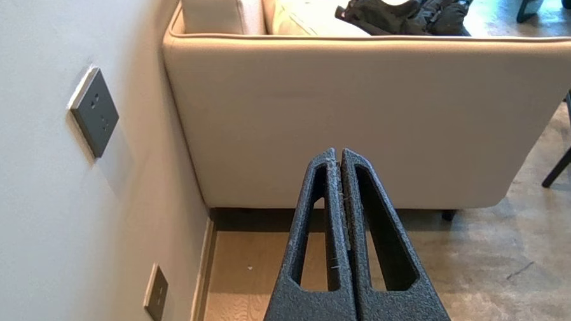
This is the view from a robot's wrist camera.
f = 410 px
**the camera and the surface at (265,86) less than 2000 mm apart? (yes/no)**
yes

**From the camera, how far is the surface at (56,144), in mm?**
460 mm

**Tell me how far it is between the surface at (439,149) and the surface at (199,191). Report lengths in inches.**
24.8 in

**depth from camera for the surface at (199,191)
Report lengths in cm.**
113.6 cm

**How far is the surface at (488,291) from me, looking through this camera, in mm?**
1129 mm

